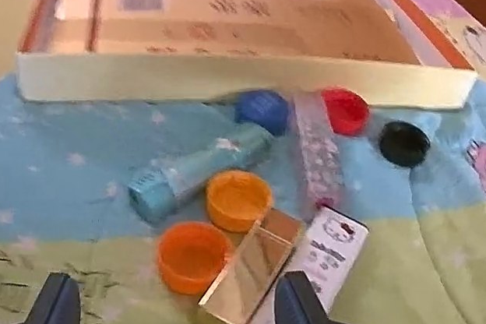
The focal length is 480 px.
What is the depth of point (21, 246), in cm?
19.8
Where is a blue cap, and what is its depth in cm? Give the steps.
Location: (263, 109)
Edges: (236, 99), (288, 118)
Size in the image = sqrt((288 - 236)^2 + (118 - 99)^2) = 55 px
Real size ≈ 3.1 cm
Depth = focal length * real size / size in the image = 480 * 3.1 / 55 = 27.1 cm
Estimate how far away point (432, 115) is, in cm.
28.7
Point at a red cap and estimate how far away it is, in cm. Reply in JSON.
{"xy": [346, 109], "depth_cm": 27.9}
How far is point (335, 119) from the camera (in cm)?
26.4
